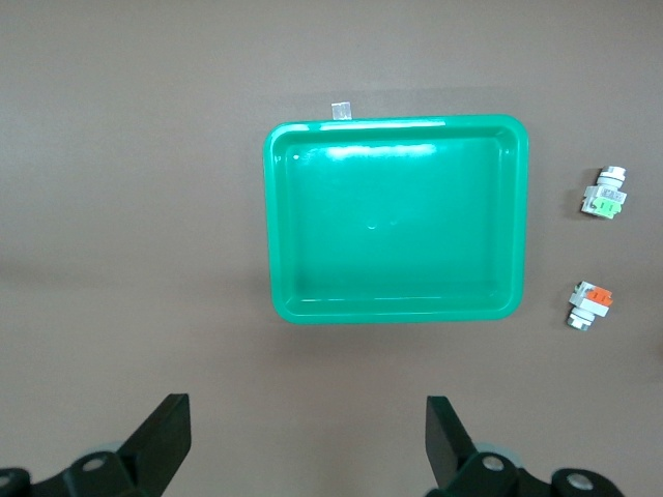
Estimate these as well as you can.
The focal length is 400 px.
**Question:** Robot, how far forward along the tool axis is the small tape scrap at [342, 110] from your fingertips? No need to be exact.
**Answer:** Around 375 mm

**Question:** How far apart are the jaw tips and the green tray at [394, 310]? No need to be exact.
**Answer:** Around 395 mm

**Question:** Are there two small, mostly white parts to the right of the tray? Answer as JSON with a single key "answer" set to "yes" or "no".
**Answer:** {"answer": "yes"}

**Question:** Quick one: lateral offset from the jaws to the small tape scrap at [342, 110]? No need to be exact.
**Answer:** 20 mm right

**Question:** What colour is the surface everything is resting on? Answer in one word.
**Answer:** Grey

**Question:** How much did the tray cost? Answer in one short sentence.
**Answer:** I can't tell the tray's price from the photo.

